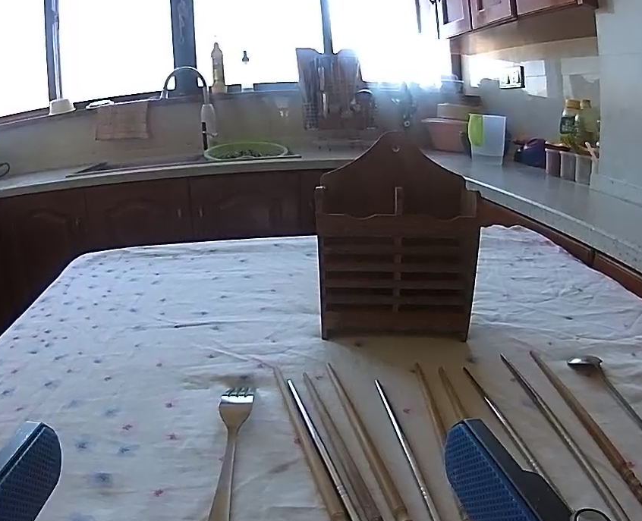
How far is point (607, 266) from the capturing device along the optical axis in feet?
2.03

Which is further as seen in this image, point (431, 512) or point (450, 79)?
point (450, 79)

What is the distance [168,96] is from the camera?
1.87m

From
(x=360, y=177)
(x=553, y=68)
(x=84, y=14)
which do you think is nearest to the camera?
(x=360, y=177)

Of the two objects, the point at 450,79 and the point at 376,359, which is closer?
the point at 376,359

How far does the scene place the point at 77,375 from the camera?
1.161 feet

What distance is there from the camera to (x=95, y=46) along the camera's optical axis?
190.2 cm

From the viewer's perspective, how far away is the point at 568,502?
22.4 centimetres

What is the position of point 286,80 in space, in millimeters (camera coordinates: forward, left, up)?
(2069, 140, 841)

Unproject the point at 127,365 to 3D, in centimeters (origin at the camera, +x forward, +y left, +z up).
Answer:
(37.4, 16.6, -9.0)

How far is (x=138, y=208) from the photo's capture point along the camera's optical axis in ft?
4.71

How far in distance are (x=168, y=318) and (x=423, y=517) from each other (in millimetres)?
338

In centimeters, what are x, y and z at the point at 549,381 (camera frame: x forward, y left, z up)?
(35.3, -19.6, -9.7)

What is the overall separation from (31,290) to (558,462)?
168.1cm

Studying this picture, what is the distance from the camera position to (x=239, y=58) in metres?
1.96

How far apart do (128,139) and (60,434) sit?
5.973 ft

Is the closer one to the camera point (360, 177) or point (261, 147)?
point (360, 177)

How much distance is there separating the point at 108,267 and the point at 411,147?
45.5cm

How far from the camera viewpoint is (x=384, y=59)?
2.11 m

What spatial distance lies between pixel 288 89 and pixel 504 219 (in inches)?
52.35

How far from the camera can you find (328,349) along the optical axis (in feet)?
1.35

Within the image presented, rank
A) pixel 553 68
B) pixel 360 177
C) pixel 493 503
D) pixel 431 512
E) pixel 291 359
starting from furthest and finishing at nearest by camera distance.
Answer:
pixel 553 68, pixel 360 177, pixel 291 359, pixel 431 512, pixel 493 503

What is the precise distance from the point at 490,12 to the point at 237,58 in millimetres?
1139
